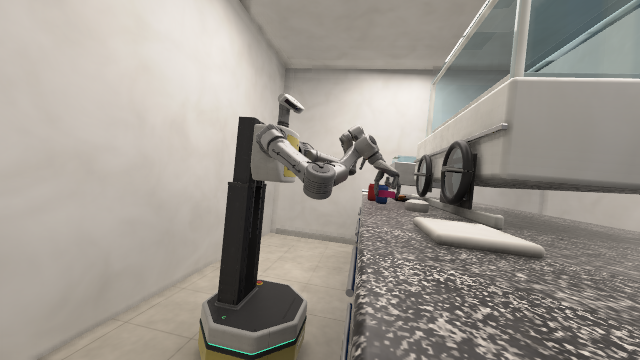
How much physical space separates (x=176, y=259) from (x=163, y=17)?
1766mm

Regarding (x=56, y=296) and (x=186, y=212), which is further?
(x=186, y=212)

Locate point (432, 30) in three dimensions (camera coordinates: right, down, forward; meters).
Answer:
(1.234, -1.639, 2.556)

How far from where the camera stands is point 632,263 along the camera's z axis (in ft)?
1.449

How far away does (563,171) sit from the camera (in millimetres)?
668

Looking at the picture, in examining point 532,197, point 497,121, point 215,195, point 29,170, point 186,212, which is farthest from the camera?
point 532,197

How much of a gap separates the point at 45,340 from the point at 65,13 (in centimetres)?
154.4

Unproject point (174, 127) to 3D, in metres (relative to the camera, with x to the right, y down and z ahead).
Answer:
(-1.086, -0.392, 1.740)

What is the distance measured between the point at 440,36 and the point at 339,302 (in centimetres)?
297.8

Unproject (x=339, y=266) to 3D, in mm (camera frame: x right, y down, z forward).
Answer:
(220, 975, 2628)

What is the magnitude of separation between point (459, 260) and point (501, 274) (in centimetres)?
5.3

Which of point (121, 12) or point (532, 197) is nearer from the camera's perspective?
point (121, 12)

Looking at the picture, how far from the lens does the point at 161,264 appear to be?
1.743 m

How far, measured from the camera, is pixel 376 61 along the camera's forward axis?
3321mm

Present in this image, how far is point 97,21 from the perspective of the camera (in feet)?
3.937

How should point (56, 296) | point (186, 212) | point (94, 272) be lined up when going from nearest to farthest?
point (56, 296) → point (94, 272) → point (186, 212)

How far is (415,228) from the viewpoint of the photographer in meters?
0.593

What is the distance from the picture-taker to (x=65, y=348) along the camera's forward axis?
117.0cm

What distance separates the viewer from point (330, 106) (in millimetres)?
3665

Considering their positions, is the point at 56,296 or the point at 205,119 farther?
the point at 205,119

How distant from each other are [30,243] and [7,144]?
0.436 metres

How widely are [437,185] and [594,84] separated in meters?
1.561

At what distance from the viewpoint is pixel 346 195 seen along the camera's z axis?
142.04 inches
